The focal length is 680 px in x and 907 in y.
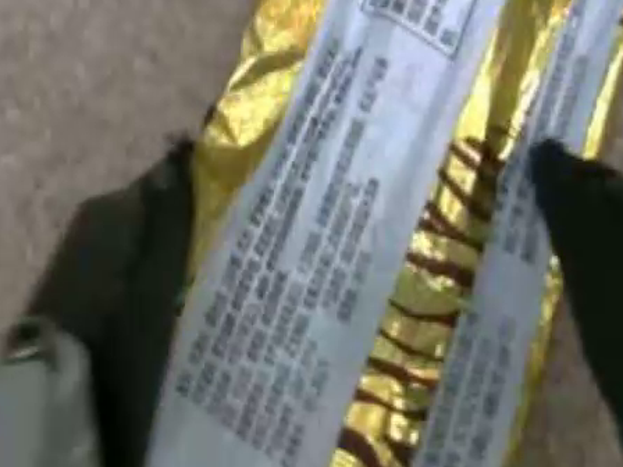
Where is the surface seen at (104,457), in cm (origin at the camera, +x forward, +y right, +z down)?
(8.4, -2.5, 2.1)

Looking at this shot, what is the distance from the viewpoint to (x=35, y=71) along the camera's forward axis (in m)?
0.14

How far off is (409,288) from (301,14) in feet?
0.14

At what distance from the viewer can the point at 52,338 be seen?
0.08m

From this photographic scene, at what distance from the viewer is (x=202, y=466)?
0.12 metres

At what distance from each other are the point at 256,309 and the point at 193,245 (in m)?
0.01

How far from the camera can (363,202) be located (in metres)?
0.12

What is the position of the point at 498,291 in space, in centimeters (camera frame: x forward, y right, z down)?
(12.1, 3.3, 0.8)

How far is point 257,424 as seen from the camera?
117 millimetres

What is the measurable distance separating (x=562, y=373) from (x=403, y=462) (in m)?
0.03

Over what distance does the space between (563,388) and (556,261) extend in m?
0.02

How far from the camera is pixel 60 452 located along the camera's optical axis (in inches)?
2.79

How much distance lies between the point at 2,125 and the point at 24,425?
0.08 m

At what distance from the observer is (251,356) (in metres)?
0.12

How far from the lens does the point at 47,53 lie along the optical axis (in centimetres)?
13.6

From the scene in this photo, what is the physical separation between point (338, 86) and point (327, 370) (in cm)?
3.9

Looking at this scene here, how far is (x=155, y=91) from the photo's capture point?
13.4 cm

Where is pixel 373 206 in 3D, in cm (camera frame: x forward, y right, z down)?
(12.0, 1.1, -0.4)
